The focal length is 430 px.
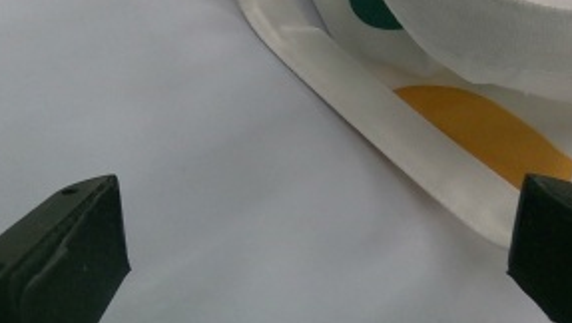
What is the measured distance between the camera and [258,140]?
0.19 metres

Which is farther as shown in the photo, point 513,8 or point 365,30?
point 365,30

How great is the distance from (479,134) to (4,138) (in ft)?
0.62

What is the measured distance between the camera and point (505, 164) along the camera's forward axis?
0.17m

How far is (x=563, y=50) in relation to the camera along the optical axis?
4.46 inches

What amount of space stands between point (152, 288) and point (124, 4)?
130 millimetres

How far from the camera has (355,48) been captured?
0.698ft

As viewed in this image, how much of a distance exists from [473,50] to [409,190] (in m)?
0.10

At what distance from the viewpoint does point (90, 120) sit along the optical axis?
0.564 ft

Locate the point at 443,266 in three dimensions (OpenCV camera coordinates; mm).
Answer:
(70, 47, 194)

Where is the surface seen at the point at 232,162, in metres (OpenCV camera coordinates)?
(-0.023, 0.000, 0.184)

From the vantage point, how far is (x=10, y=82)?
168 millimetres

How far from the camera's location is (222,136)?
187mm

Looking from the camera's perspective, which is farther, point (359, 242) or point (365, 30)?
point (365, 30)

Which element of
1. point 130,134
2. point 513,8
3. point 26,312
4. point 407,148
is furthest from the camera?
point 407,148

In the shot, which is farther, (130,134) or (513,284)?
(513,284)

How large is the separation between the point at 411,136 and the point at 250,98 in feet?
0.25

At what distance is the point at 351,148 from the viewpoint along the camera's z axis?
20.5 cm

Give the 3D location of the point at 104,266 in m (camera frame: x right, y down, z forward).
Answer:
(-0.036, 0.021, 0.084)

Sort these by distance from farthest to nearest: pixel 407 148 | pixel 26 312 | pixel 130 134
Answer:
pixel 407 148 > pixel 130 134 > pixel 26 312

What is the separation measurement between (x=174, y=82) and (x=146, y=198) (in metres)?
0.06

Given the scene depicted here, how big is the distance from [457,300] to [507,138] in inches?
2.86

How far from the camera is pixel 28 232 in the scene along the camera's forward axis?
0.07 meters
